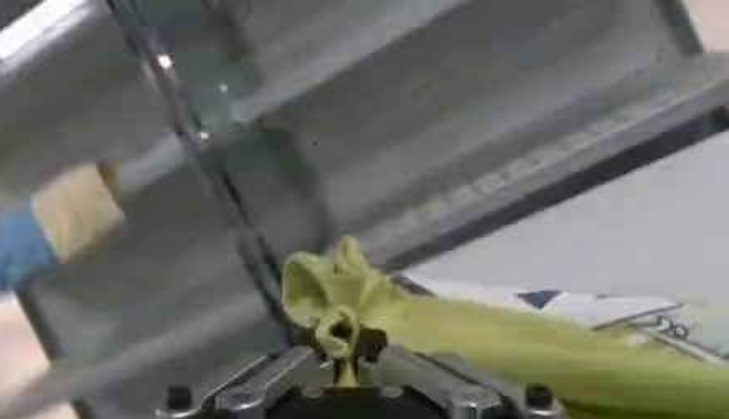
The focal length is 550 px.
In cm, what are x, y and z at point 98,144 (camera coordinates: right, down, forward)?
(-76.1, -18.6, 148.0)

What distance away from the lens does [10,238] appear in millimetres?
1119

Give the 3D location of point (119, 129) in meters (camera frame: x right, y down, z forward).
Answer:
(-0.690, -0.225, 1.466)

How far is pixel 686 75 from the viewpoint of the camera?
109.4cm

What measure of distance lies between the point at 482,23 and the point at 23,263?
46.42 inches

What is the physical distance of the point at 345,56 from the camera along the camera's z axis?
988 millimetres

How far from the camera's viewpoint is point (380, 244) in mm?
1061

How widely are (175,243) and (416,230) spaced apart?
76.1cm

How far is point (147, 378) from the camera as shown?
158.4cm

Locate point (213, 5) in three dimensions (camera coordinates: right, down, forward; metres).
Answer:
(-0.380, -0.511, 1.327)

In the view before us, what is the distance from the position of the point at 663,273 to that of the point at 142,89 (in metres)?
1.366

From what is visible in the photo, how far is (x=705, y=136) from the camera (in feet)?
4.233

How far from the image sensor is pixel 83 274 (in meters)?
1.517

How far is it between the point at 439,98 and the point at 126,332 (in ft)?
3.336

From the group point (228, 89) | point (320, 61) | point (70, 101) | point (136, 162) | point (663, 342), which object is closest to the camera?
point (663, 342)

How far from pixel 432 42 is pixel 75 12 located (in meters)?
0.804

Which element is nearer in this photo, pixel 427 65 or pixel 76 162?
pixel 427 65

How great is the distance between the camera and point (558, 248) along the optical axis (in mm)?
505

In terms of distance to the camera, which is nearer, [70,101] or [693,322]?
[693,322]

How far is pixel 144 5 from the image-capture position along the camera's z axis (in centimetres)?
94.4

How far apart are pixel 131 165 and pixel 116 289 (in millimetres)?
570

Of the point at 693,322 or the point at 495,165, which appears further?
the point at 495,165

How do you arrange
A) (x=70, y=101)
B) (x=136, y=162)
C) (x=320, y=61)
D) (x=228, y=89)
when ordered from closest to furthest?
(x=320, y=61), (x=136, y=162), (x=228, y=89), (x=70, y=101)
